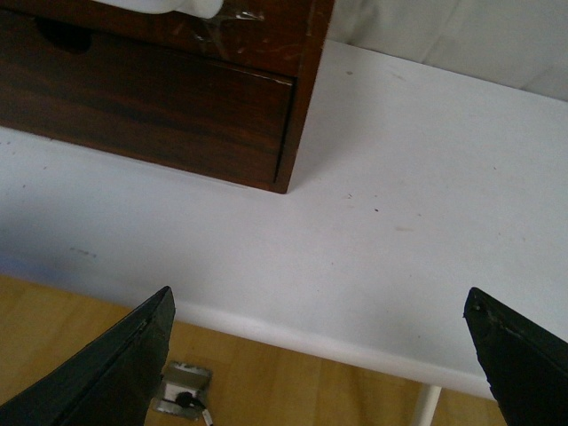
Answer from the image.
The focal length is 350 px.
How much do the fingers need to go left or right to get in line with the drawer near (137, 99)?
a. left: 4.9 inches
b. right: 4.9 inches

a. left: 4.9 inches

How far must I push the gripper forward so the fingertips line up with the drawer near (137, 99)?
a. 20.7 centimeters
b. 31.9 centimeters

a. 20.7 centimeters

